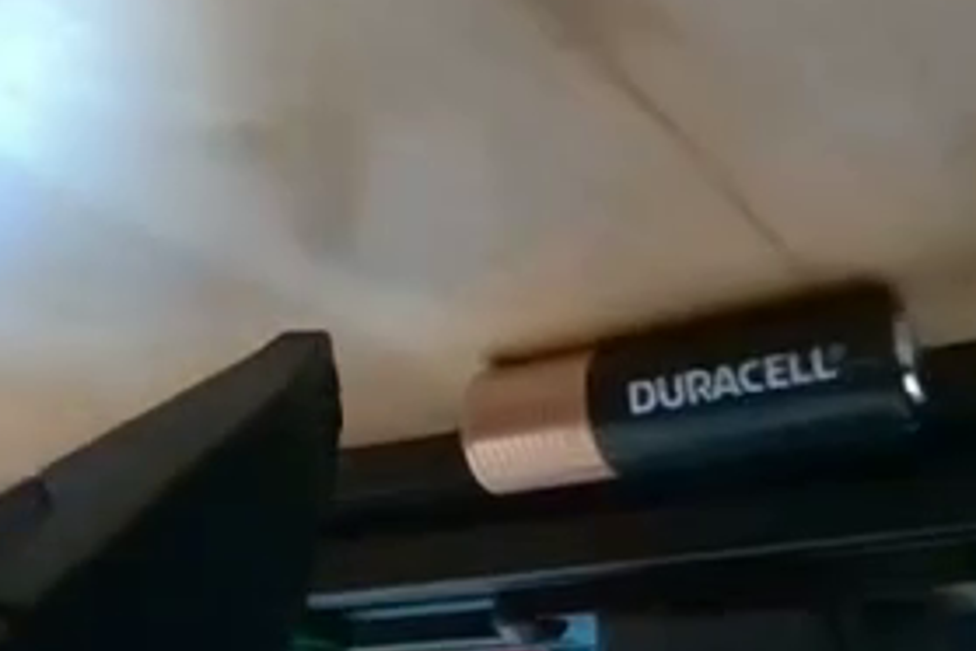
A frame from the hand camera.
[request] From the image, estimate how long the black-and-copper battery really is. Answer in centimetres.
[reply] Roughly 5.1 cm.
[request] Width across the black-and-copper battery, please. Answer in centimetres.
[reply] Roughly 1.5 cm.
